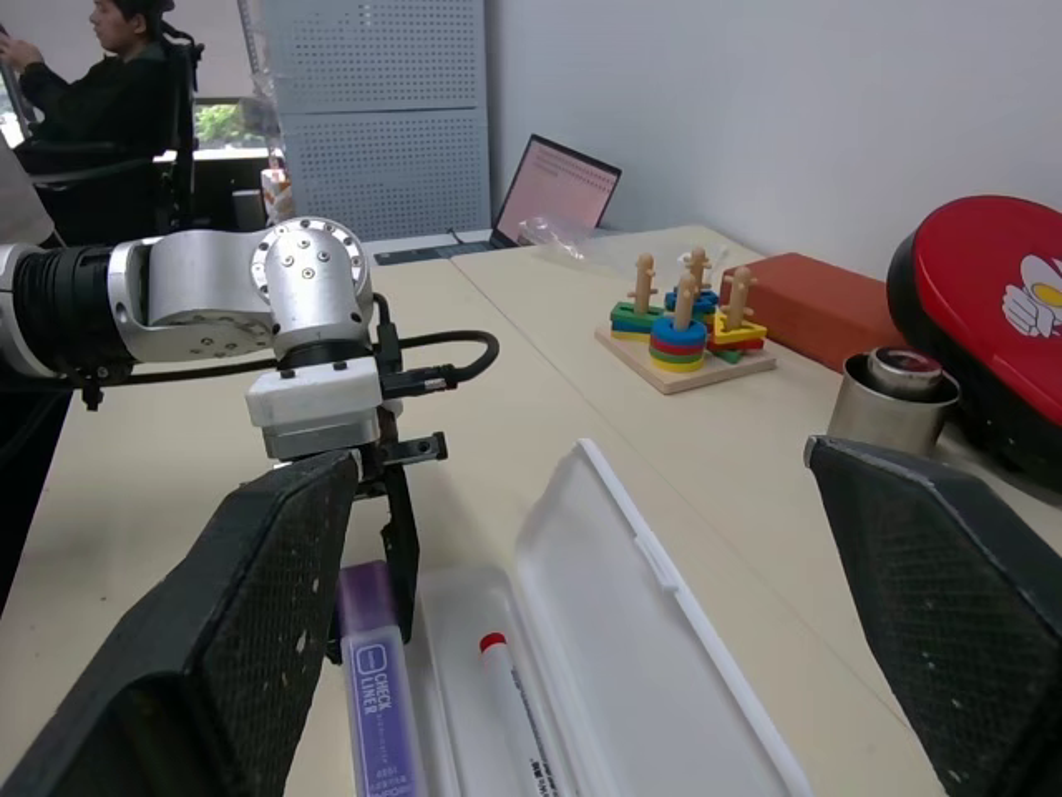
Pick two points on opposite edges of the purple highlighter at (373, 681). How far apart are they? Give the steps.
Physical size ≈ 2.5 cm
Edges: (347, 685), (406, 678)
Size in pixels = √((406 - 347)² + (685 - 678)²) = 59 px
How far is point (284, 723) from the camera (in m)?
0.07
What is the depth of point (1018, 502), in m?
0.44
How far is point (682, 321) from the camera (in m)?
0.57
